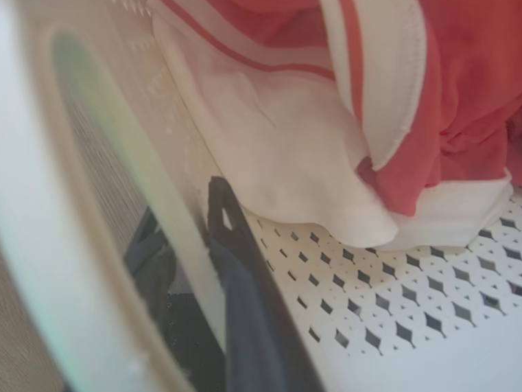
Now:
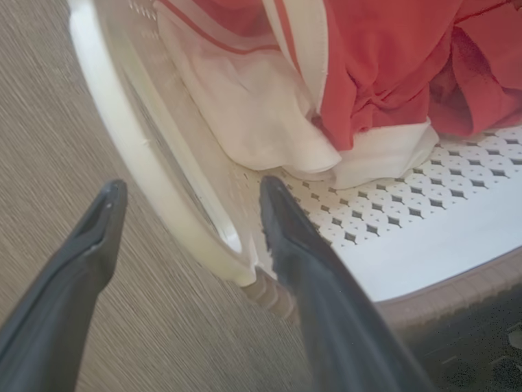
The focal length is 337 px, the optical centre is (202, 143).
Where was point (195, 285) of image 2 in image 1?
[119, 162]
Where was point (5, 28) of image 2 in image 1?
out of view
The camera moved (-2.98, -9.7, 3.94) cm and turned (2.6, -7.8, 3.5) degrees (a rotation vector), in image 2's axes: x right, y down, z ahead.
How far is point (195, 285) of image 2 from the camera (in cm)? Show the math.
Same point in image 1: (119, 162)
Lens distortion: small
With the camera's turn undone = (119, 162) rotated by (-2.6, 7.8, -3.5) degrees = (168, 180)
Parallax in y = 180 - 285 = -105 px
Pixels from centre = 180 - 143 = 37 px
Depth = (focal length · move down - pixels from centre · move ahead) / parallax = (337 · (-9.7) - 37 · 3.94) / (-105) = (-3268.9 - 145.78) / (-105) = -3414.68 / (-105) = 32.5 cm
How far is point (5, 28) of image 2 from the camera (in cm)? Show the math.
Same point in image 1: out of view, so can't triangulate
Depth ≈ 25.4 cm
